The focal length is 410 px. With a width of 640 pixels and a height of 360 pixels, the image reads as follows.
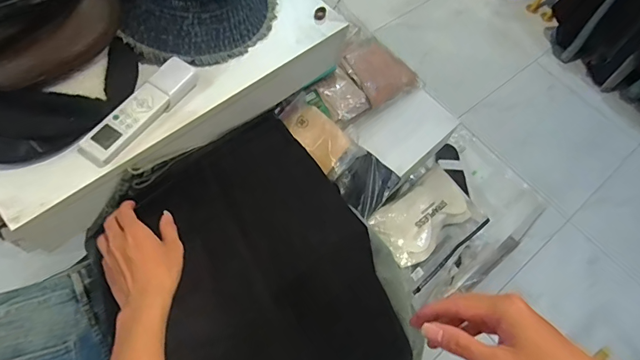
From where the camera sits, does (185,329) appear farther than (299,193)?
No

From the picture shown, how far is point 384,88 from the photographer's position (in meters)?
1.000

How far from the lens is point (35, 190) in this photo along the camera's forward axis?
21.22 inches

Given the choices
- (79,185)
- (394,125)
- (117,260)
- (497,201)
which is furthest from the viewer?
(497,201)

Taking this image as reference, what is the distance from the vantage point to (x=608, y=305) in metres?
1.481

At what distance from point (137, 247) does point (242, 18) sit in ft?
1.361

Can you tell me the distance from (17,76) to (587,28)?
220.5 centimetres

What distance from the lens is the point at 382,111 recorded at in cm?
98.0

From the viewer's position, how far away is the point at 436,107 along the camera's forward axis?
3.443ft

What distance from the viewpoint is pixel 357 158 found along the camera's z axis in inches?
35.24

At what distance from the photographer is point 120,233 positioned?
491mm

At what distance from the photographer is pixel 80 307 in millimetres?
677

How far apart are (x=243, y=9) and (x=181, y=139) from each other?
0.240 m

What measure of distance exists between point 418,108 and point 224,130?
0.530m

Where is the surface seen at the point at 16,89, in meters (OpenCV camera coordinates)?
(-0.390, -0.116, 0.532)

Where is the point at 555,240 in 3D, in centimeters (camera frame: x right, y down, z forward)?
(85.2, 21.8, 149.4)

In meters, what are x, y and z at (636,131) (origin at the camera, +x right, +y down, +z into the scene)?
(1.447, -0.219, 1.888)

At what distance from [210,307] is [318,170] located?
0.320 meters

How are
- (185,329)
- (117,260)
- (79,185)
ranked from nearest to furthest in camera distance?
1. (117,260)
2. (79,185)
3. (185,329)

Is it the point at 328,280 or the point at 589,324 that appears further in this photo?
the point at 589,324

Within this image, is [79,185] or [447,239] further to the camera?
[447,239]

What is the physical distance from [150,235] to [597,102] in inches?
84.07

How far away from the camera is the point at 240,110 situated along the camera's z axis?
0.714 metres
